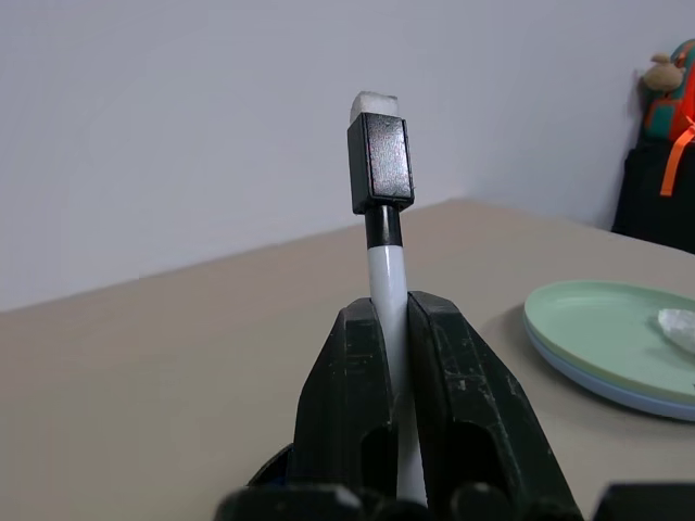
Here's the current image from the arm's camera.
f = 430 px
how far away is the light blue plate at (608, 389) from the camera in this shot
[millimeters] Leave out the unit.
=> 301
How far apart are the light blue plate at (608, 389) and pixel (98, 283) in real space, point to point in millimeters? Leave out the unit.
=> 551
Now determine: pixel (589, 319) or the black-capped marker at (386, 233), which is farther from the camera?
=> pixel (589, 319)
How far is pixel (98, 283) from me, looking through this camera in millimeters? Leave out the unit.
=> 532
